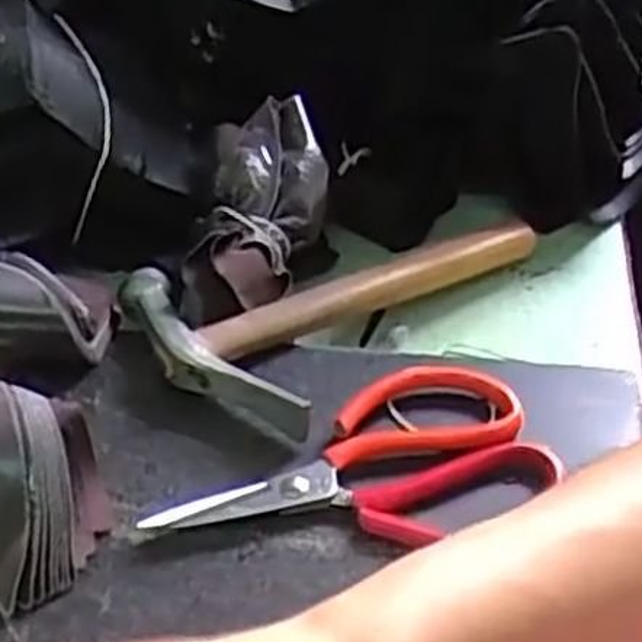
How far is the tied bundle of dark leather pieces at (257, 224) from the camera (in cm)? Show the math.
Opposite edges: (265, 101), (265, 305)
Physical size ~ 11.2 cm
Apparent size = 305 - 101 = 204 px
Focal length ~ 1000 px
Distance from the camera = focal length * physical size / apparent size = 1000 * 11.2 / 204 = 54.9 cm
